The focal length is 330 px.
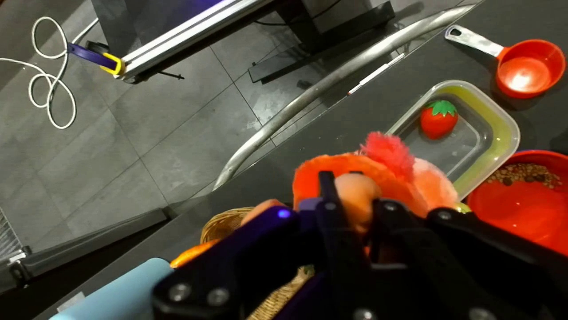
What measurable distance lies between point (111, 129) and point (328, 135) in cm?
147.7

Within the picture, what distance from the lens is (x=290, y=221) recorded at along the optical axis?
0.116 metres

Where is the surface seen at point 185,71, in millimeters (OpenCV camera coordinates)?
(-452, -406, 1492)

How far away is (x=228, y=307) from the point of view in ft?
0.280

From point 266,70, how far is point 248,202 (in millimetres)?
911

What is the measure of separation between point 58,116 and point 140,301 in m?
1.606

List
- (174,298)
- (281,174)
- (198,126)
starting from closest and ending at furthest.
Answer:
(174,298) < (281,174) < (198,126)

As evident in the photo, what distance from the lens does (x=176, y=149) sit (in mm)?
1537

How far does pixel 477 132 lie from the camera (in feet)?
1.378

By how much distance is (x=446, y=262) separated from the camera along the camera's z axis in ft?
0.294

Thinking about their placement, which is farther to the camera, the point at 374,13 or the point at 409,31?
the point at 374,13

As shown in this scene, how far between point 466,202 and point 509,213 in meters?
0.053

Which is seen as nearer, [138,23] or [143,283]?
[143,283]

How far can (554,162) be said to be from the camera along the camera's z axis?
14.76 inches

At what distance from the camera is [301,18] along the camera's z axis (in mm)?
896

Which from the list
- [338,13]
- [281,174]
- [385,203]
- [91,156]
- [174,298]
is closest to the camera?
[174,298]

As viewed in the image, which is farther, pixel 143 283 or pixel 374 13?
pixel 374 13

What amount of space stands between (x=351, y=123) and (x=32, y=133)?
6.366ft

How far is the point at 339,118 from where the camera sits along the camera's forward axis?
47.1 centimetres

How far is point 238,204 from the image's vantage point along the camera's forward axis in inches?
20.72

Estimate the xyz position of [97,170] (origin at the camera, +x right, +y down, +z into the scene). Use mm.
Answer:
(-954, 51, 1662)

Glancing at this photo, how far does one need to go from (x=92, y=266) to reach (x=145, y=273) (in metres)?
0.749

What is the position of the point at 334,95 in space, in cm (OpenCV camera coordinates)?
(17.6, -22.6, 114.9)
